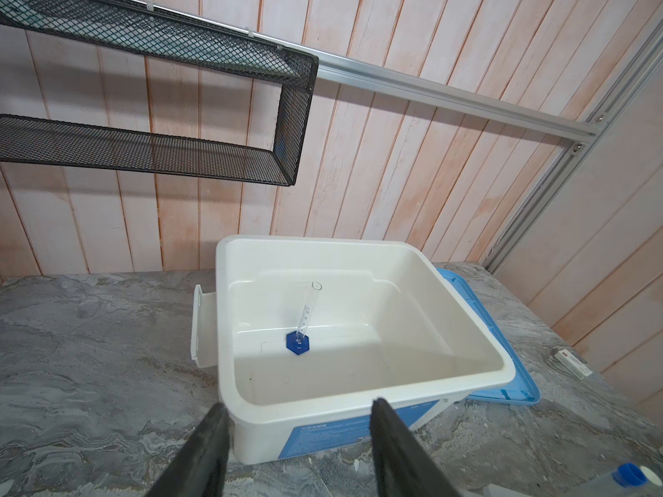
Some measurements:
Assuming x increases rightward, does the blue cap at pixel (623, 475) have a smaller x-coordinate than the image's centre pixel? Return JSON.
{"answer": "no"}
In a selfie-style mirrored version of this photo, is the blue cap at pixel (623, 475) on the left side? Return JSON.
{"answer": "yes"}
